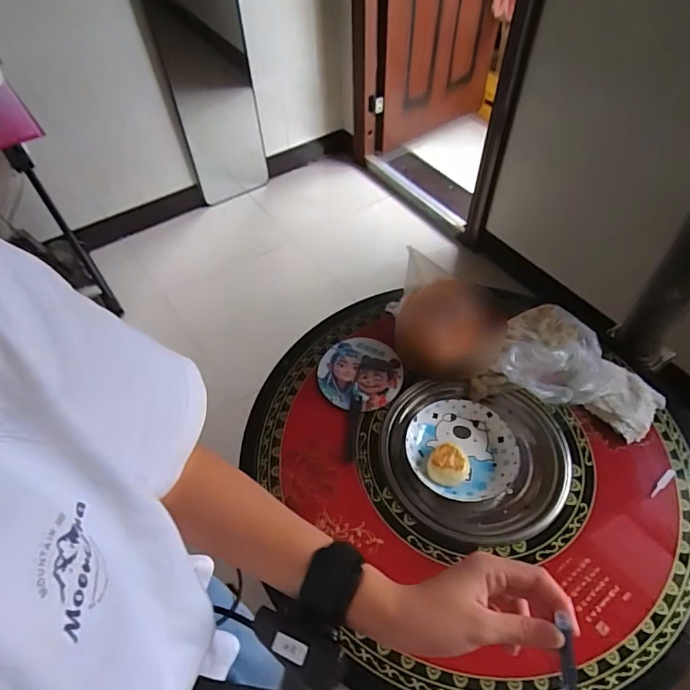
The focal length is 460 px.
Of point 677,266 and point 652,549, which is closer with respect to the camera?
point 652,549

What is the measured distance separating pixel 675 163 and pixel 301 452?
1434 millimetres

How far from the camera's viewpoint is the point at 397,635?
0.985ft

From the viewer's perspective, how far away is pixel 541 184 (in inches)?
65.13

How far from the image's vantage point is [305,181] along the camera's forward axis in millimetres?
2316

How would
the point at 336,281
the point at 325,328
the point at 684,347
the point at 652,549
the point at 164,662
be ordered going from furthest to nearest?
the point at 336,281 > the point at 684,347 > the point at 325,328 > the point at 652,549 > the point at 164,662

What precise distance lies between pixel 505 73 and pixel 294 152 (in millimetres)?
1010

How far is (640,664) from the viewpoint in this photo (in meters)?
0.560

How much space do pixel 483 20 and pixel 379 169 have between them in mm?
681

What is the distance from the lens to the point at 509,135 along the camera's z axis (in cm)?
163.2

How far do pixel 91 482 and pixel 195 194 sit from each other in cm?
207.5

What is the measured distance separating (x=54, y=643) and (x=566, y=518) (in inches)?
26.85

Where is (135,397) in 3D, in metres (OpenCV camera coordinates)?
(-0.129, 0.033, 0.290)

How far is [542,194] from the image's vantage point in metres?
1.670

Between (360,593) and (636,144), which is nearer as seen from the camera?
(360,593)

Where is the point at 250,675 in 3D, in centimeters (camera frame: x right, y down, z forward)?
(-10.1, 35.3, 47.9)

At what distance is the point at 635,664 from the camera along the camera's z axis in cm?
56.0

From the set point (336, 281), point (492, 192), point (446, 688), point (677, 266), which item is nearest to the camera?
point (446, 688)

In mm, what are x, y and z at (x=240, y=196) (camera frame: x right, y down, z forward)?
(-489, -695, 2254)

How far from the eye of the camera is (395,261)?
2.041 metres

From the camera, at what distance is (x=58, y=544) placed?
0.199 meters

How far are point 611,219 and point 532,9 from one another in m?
0.671

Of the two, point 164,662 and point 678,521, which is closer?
point 164,662
